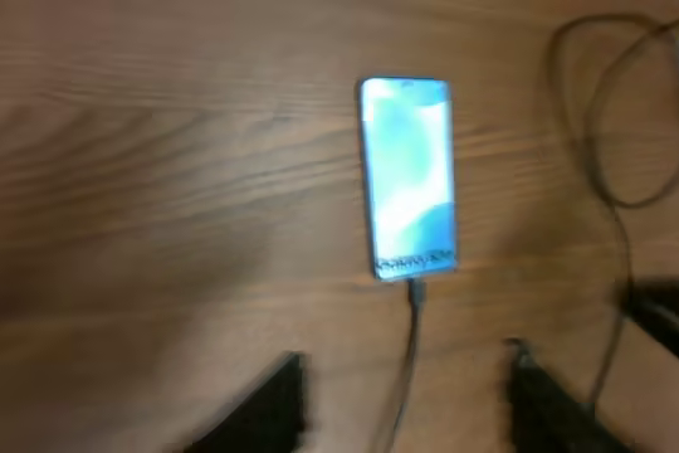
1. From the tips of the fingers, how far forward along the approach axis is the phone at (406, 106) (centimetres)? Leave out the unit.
25.1
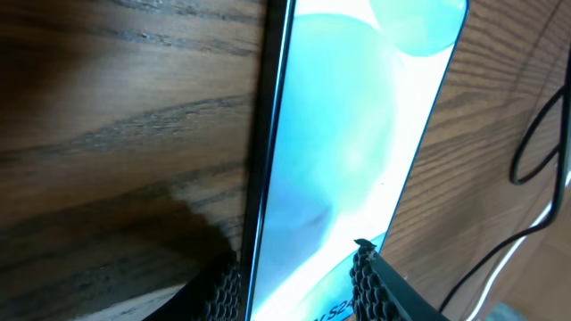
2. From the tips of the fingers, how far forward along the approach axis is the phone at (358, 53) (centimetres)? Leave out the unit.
1.6
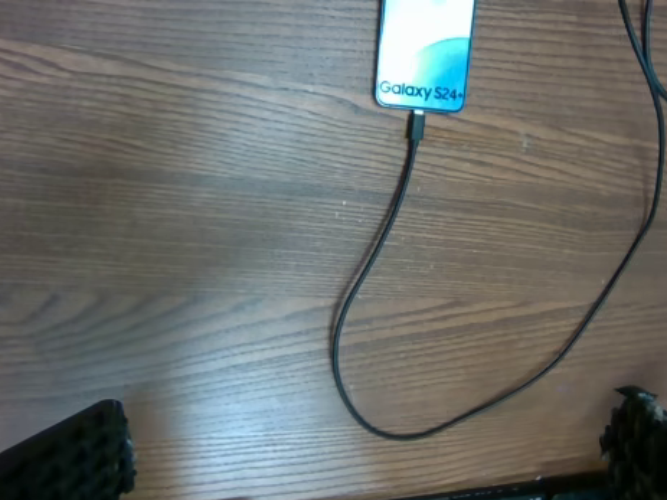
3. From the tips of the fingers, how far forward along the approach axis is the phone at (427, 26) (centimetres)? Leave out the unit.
32.2
